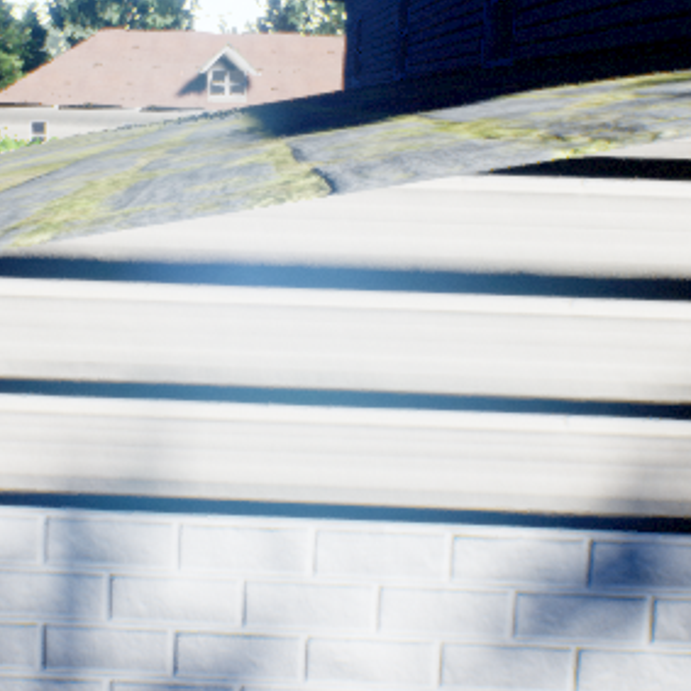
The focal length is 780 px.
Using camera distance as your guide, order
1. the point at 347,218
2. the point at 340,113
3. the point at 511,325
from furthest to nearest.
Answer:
the point at 340,113, the point at 511,325, the point at 347,218

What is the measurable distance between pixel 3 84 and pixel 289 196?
51.3 m

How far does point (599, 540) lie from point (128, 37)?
4626 cm

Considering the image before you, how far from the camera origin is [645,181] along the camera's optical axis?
1.08m

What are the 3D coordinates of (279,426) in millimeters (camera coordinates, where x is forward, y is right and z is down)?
(1114, -96, 102)

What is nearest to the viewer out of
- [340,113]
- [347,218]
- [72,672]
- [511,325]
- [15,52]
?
[347,218]

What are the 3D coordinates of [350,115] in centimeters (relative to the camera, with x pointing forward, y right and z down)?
(287, 2, -87)

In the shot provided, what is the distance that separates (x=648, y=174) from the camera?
107 centimetres

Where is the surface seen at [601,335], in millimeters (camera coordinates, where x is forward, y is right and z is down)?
(1133, 333, -26)

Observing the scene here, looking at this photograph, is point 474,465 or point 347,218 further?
point 474,465

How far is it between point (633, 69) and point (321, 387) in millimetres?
2308

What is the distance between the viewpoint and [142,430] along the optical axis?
109cm

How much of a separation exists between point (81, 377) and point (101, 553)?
254 mm

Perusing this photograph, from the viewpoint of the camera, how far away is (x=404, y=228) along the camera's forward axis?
1.05 m

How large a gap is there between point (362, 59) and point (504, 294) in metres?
17.0

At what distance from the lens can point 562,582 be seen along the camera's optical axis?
4.06ft

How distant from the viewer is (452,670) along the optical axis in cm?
126

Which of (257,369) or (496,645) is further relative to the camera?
(496,645)

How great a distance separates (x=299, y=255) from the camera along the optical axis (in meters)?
1.04

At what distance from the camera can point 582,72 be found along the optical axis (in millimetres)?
3375

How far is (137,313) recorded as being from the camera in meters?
1.04

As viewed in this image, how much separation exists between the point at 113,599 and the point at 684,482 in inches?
31.6

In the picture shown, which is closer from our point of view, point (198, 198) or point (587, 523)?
point (198, 198)
